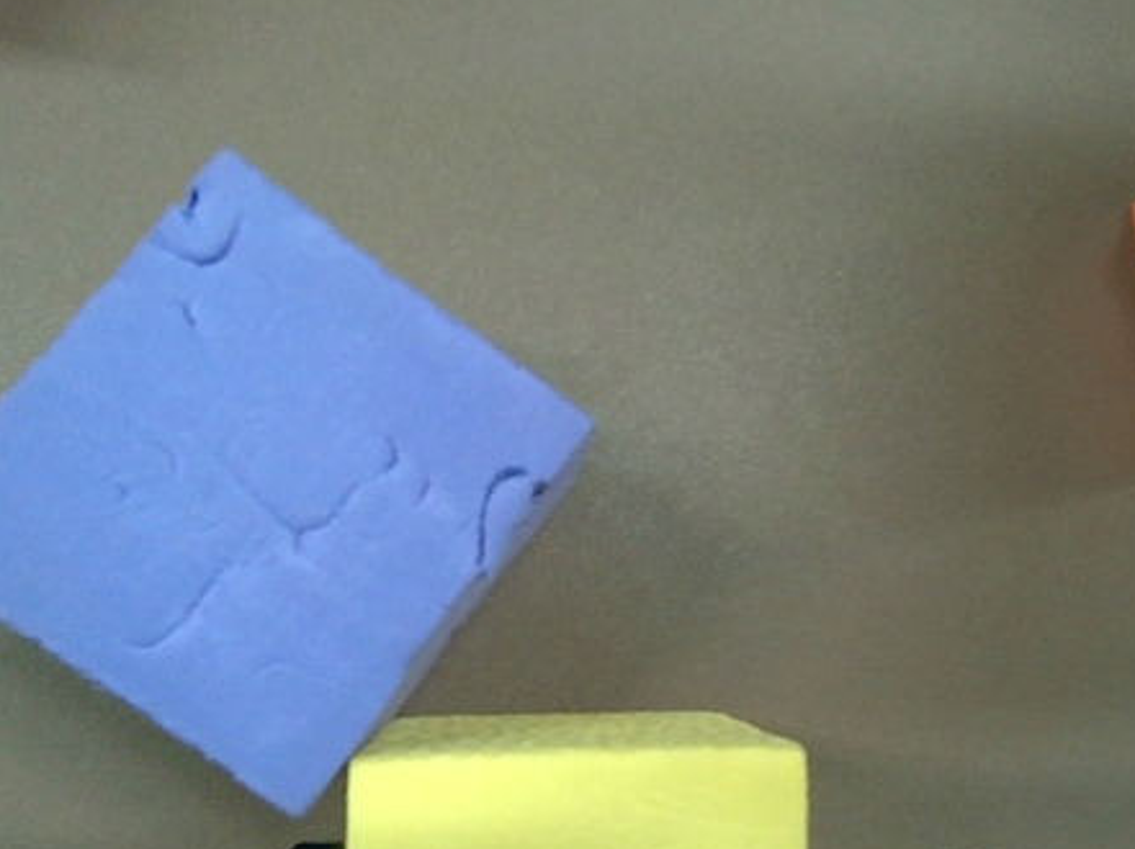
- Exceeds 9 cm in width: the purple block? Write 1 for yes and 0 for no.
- 0
